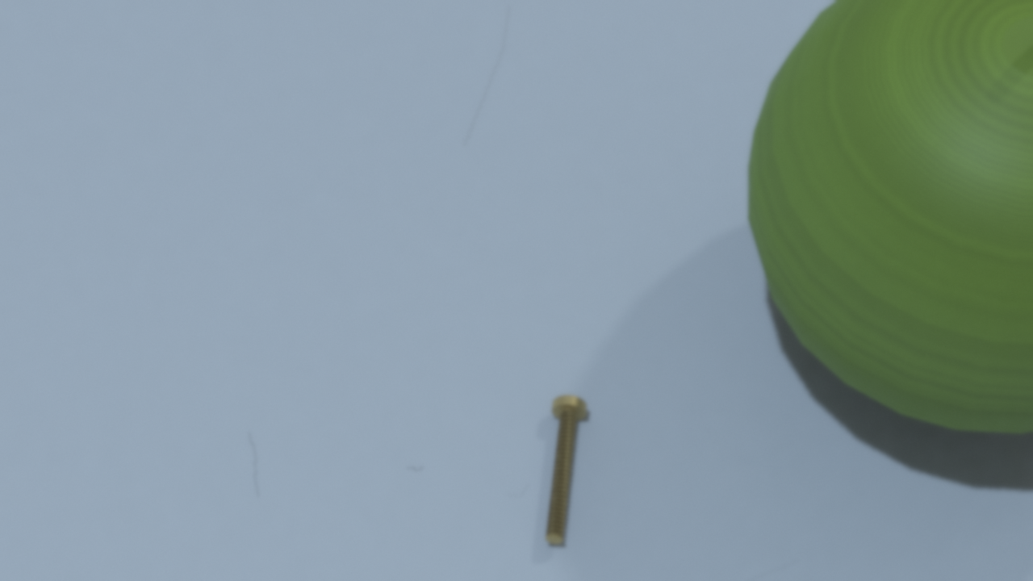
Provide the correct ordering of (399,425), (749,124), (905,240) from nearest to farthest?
(905,240), (399,425), (749,124)

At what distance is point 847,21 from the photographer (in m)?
0.322

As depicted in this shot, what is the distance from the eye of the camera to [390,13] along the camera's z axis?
0.400 m

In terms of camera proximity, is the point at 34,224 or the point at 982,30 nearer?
the point at 982,30

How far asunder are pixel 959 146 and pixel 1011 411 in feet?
0.142

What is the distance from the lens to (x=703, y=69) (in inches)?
15.47

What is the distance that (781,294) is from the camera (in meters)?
0.331

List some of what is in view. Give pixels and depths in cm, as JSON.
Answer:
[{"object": "bolt", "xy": [562, 466], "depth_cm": 34.6}]

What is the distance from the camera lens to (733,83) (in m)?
0.391

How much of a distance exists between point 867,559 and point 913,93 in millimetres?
79

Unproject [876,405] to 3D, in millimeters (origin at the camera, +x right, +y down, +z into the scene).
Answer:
(60, 19, 357)

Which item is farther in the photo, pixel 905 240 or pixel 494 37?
pixel 494 37

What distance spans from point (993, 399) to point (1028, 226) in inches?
1.19

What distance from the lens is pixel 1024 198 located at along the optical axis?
0.300 m

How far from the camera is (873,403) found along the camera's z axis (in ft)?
1.170

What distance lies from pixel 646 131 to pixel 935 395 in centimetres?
8.8

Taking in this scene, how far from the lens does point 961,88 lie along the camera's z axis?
305 millimetres

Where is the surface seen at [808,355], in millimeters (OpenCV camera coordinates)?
(49, 11, 362)
